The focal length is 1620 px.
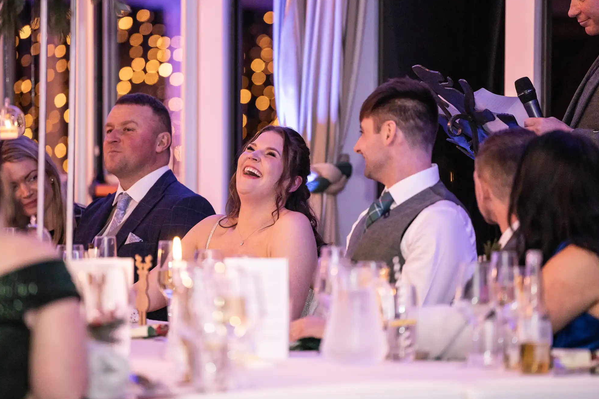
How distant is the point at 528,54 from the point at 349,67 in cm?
163

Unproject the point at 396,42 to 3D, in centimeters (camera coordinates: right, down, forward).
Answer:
(58, -94, 964)

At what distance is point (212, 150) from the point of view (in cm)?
1167

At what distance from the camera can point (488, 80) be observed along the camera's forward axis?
918 cm

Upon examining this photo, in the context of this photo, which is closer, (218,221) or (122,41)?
(218,221)

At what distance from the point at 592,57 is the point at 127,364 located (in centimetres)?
560

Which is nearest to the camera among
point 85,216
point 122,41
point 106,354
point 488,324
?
point 106,354

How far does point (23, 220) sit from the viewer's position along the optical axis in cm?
388

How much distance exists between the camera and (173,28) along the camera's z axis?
12610 mm

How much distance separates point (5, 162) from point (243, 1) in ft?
12.3

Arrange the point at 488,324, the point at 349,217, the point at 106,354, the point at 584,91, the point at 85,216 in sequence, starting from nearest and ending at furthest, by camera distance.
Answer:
the point at 106,354, the point at 488,324, the point at 584,91, the point at 85,216, the point at 349,217

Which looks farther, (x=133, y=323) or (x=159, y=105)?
(x=159, y=105)

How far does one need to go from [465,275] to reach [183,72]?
27.6 ft

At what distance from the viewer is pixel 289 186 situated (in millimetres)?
6879

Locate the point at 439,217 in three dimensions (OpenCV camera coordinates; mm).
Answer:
(468, 60, 5422)

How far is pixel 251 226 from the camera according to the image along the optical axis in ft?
22.0

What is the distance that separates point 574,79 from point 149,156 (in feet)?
7.29

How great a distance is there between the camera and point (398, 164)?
5855 mm

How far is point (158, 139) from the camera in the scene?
333 inches

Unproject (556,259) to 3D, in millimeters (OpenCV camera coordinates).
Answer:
(626, 147, 3947)

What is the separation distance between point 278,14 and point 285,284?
24.1ft

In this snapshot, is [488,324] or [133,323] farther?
[133,323]

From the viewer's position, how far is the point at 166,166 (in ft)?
27.7
